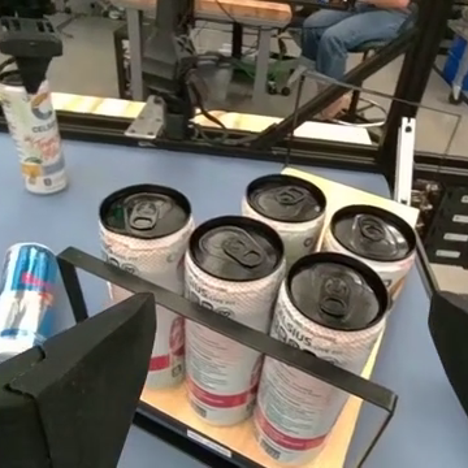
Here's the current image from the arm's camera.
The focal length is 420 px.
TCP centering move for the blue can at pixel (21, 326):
20.9 cm left, 13.6 cm down
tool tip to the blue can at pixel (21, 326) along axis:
20.9 cm
